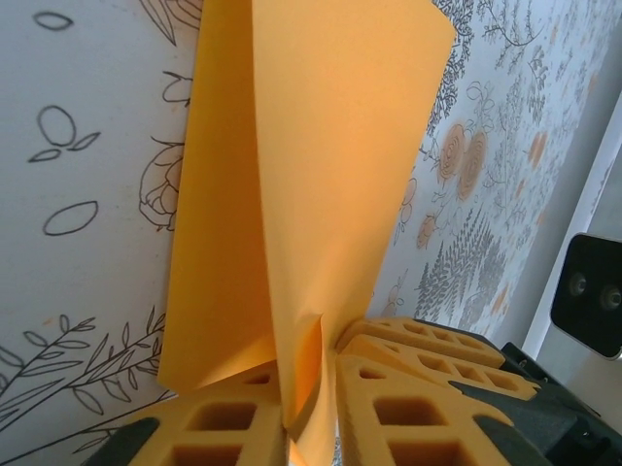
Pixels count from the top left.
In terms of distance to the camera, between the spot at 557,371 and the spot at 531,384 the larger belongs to the spot at 557,371.
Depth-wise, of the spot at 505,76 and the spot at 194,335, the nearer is the spot at 194,335.
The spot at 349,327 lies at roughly 0.147 meters from the camera.
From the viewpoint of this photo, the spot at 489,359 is 0.146 meters away.
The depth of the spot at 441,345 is 0.147 meters.
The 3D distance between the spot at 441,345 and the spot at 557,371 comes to 0.632 meters.
